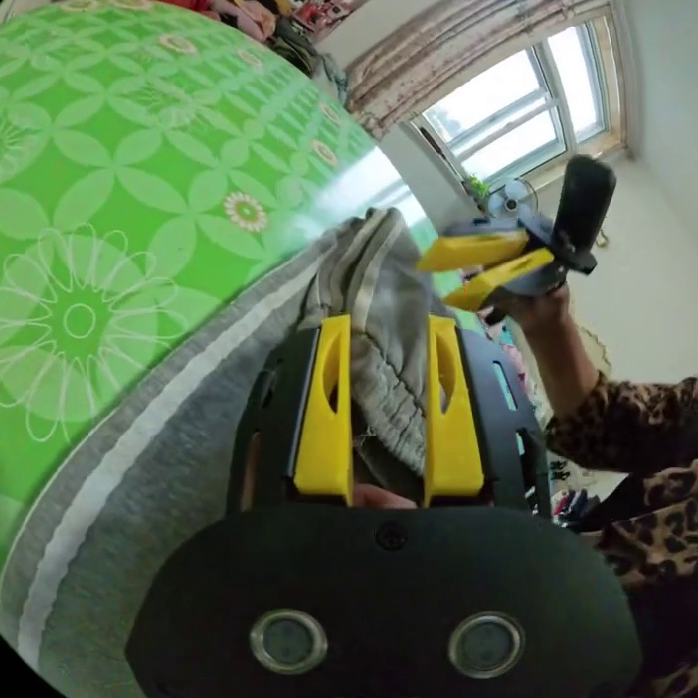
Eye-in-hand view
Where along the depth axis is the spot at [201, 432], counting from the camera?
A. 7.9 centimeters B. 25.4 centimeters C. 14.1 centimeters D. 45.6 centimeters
C

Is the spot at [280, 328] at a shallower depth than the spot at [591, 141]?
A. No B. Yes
B

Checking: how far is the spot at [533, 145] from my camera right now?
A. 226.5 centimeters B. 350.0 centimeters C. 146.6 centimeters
A

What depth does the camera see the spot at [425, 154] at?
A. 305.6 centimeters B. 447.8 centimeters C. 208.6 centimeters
C

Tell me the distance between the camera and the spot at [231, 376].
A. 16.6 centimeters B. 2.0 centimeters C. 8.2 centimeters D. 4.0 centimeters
A

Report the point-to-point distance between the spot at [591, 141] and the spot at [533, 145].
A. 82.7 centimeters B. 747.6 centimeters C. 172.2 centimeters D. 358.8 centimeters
A

